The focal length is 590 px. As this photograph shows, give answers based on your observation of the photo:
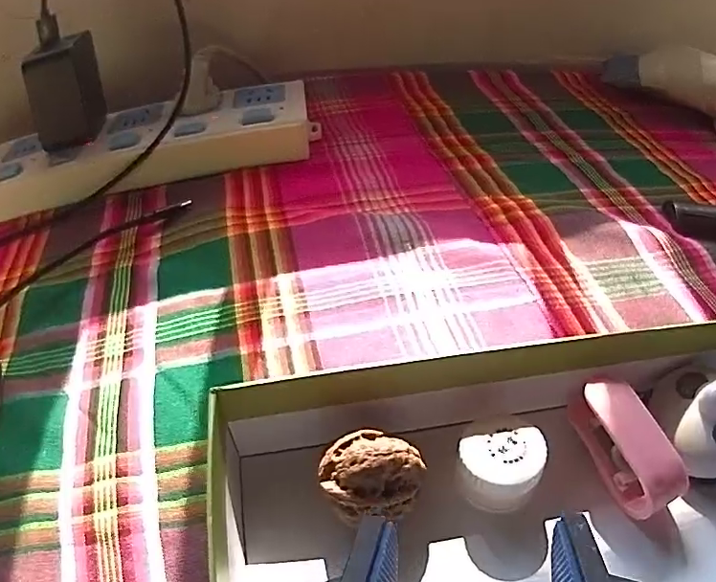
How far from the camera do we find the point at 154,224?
1.009ft

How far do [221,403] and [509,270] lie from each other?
0.148 metres

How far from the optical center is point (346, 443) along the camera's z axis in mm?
165

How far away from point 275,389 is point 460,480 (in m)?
0.063

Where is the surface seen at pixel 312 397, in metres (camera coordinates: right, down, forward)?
(-0.014, 0.032, 0.177)

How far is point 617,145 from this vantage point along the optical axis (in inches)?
14.58

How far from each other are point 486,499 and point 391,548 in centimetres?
6.8

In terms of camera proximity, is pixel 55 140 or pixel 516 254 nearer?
pixel 516 254

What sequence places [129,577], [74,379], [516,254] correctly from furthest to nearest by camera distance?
[516,254] → [74,379] → [129,577]

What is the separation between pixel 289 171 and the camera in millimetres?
339

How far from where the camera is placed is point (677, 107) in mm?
428

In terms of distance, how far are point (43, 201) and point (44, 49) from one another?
94mm

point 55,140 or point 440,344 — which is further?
point 55,140

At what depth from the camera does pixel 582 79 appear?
1.519ft

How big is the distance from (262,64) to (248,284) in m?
0.258

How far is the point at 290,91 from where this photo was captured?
370 mm

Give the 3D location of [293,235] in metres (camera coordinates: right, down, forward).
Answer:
(-0.032, -0.027, 0.285)

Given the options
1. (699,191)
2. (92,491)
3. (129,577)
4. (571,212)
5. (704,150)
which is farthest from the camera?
(704,150)

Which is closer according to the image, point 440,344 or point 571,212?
point 440,344

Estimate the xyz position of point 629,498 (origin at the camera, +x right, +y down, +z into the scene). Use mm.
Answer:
(87, 66, 167)

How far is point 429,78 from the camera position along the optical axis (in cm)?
44.9

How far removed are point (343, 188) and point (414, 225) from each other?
0.056 metres

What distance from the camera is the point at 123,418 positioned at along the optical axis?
8.15 inches
